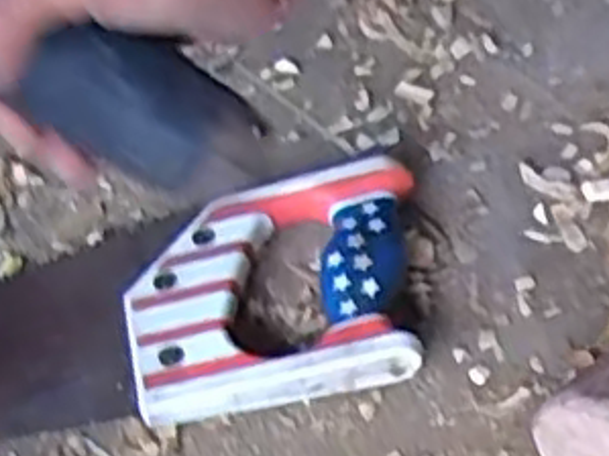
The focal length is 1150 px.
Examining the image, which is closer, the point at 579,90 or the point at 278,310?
the point at 278,310

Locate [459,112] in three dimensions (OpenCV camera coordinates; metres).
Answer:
(0.081, -0.060, 0.615)

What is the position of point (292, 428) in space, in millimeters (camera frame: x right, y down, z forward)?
(-6, 89, 508)

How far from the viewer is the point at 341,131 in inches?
23.97

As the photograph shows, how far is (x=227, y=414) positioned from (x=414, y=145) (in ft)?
0.60

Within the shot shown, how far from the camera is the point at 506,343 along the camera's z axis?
533 mm

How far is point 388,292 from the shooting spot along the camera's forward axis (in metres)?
0.52

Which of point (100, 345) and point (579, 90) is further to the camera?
point (579, 90)

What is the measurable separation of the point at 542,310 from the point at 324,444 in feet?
0.40

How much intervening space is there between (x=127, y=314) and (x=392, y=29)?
0.23 metres

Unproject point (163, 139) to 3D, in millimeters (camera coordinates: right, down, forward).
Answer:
(-45, -28, 366)

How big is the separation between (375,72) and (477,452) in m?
0.23

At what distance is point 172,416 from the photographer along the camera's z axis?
1.623 ft

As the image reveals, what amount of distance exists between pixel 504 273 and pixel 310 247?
9.4 centimetres

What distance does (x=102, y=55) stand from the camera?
1.151ft

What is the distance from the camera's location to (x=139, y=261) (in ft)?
1.78

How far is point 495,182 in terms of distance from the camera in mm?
586

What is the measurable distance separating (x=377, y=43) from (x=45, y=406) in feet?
0.91

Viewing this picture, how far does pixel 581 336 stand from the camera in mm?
534

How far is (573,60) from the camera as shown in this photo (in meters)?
0.64
